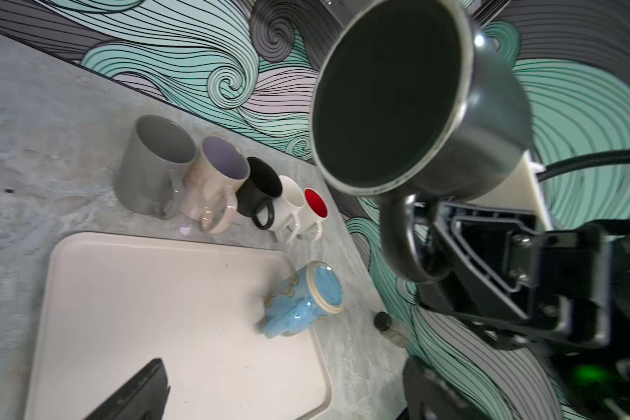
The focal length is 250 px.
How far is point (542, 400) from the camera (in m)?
0.544
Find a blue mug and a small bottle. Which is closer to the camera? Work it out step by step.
Blue mug: pixel (302, 301), depth: about 36.4 cm
Small bottle: pixel (383, 321), depth: about 61.5 cm
Depths: 36.4 < 61.5
Answer: blue mug
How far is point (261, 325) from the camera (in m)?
0.407
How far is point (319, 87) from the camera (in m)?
0.141
